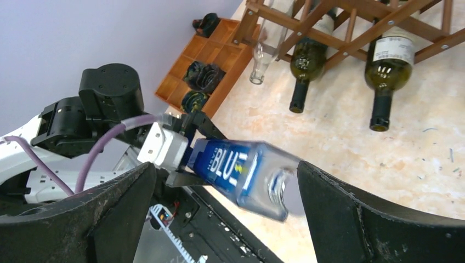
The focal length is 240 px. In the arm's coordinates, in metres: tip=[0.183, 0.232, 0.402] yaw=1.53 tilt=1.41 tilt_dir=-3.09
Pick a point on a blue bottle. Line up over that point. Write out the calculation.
Blue bottle: at (247, 168)
Spot straight below the gripper: (262, 189)
Error right in the picture ~ -0.012 m
Error up in the picture ~ 0.020 m
Picture right, in the arm's axes = (cos(yaw), sin(yaw)) = (cos(1.53), sin(1.53)) = (0.041, 0.999)
Picture up, in the arm's axes = (-sin(yaw), cos(yaw)) = (-0.999, 0.041)
Move = error right * picture right + error up * picture up = -0.012 * (0.041, 0.999) + 0.020 * (-0.999, 0.041) = (-0.020, -0.011) m
New position = tip + move = (0.183, 0.232) + (-0.020, -0.011) = (0.163, 0.221) m
Distance to move = sqrt((-0.020)**2 + (-0.011)**2) = 0.023 m
Already lined up (within 0.02 m)? 0.023 >= 0.02, so no
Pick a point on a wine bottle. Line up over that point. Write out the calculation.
Wine bottle: at (391, 49)
Spot straight below the gripper: (262, 189)
Error right in the picture ~ 0.177 m
Error up in the picture ~ 0.267 m
Picture right, in the arm's axes = (cos(yaw), sin(yaw)) = (cos(1.53), sin(1.53)) = (0.041, 0.999)
Picture up, in the arm's axes = (-sin(yaw), cos(yaw)) = (-0.999, 0.041)
Move = error right * picture right + error up * picture up = 0.177 * (0.041, 0.999) + 0.267 * (-0.999, 0.041) = (-0.259, 0.188) m
New position = tip + move = (0.183, 0.232) + (-0.259, 0.188) = (-0.076, 0.420) m
Distance to move = sqrt((-0.259)**2 + 0.188**2) = 0.320 m
Already lined up (within 0.02 m)? 0.320 >= 0.02, so no
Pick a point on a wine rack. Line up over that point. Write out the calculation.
Wine rack: at (367, 11)
Spot straight below the gripper: (262, 189)
Error right in the picture ~ 0.151 m
Error up in the picture ~ 0.305 m
Picture right, in the arm's axes = (cos(yaw), sin(yaw)) = (cos(1.53), sin(1.53)) = (0.041, 0.999)
Picture up, in the arm's axes = (-sin(yaw), cos(yaw)) = (-0.999, 0.041)
Move = error right * picture right + error up * picture up = 0.151 * (0.041, 0.999) + 0.305 * (-0.999, 0.041) = (-0.299, 0.163) m
New position = tip + move = (0.183, 0.232) + (-0.299, 0.163) = (-0.116, 0.395) m
Distance to move = sqrt((-0.299)**2 + 0.163**2) = 0.341 m
Already lined up (within 0.02 m)? 0.341 >= 0.02, so no
